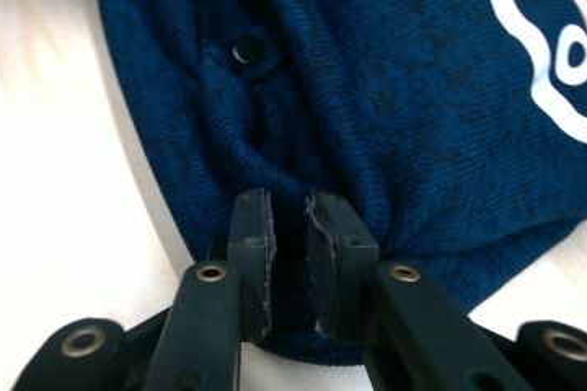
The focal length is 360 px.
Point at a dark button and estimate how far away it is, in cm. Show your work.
Pixel: (250, 49)
Edges: (232, 50), (264, 50)
Apparent size = 264 - 232 = 32 px
True size: about 1.1 cm
Distance from the camera = focal length * true size / apparent size = 360 * 1.1 / 32 = 12.4 cm
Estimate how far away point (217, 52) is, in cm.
11.6
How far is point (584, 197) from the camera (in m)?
0.115
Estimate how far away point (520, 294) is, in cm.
12.8
